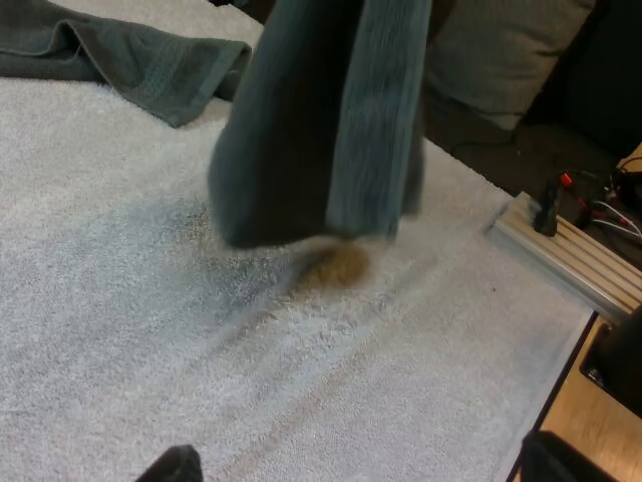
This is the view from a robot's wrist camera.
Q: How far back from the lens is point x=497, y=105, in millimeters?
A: Approximately 1194mm.
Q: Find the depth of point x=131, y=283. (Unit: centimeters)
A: Approximately 39.8cm.
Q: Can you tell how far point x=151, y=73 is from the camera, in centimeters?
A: Approximately 54.0cm.
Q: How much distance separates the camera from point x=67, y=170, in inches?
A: Approximately 17.4in.
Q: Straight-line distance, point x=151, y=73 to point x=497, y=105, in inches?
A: Approximately 32.3in.
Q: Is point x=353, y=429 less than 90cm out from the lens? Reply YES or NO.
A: YES.
